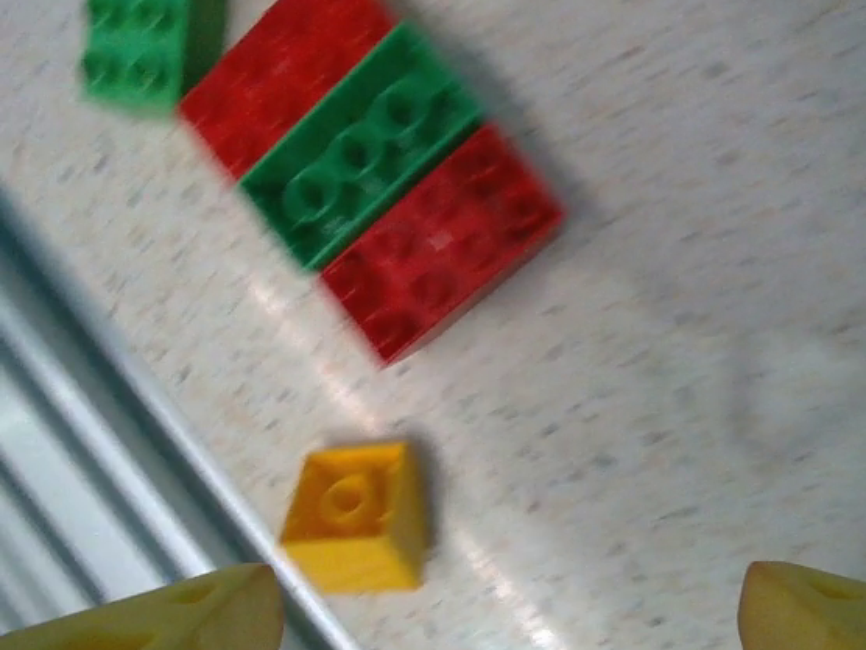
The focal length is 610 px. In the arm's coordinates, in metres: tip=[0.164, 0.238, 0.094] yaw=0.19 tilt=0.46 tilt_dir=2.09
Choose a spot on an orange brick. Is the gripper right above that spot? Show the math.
Orange brick: pixel (357, 515)
Where the gripper would land: (554, 481)
Error right in the picture ≈ -0.051 m
Error up in the picture ≈ -0.006 m
Picture right, in the arm's axes = (cos(yaw), sin(yaw)) = (cos(0.19), sin(0.19)) = (0.982, 0.189)
Picture up, in the arm's axes = (-sin(yaw), cos(yaw)) = (-0.189, 0.982)
Move = error right × picture right + error up × picture up = -0.051 × (0.982, 0.189) + (-0.006) × (-0.189, 0.982) = (-0.049, -0.016) m
Target = tip + move = (0.164, 0.238) + (-0.049, -0.016) = (0.115, 0.222) m
Distance to move = √((-0.049)² + (-0.016)²) = 0.052 m
Lined up (within 0.02 m)? 0.052 ≥ 0.02, so no
